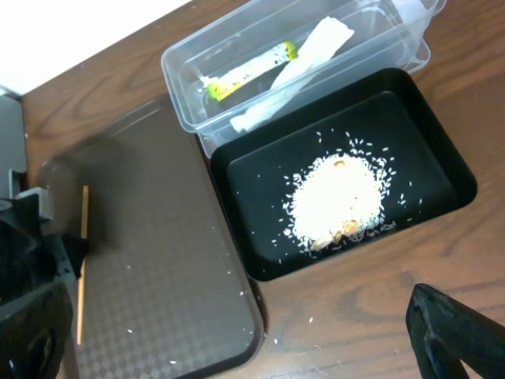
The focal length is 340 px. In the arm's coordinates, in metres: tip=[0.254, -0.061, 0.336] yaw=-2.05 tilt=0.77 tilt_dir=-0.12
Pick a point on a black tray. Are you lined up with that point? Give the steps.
Black tray: pixel (377, 110)
Spot straight below the gripper: (328, 292)
Offset right in the picture ~ 0.078 m
Offset up in the picture ~ 0.228 m
Picture right, in the arm's axes = (cos(yaw), sin(yaw)) = (cos(-2.05), sin(-2.05)) = (-0.461, -0.887)
Picture up, in the arm's axes = (-sin(yaw), cos(yaw)) = (0.887, -0.461)
Move = offset right * picture right + offset up * picture up = 0.078 * (-0.461, -0.887) + 0.228 * (0.887, -0.461) = (0.166, -0.174) m
Target = tip + move = (0.254, -0.061) + (0.166, -0.174) = (0.420, -0.235) m
Length of the move = sqrt(0.166**2 + (-0.174)**2) = 0.240 m
Lined up (within 0.02 m)? 0.240 >= 0.02, so no
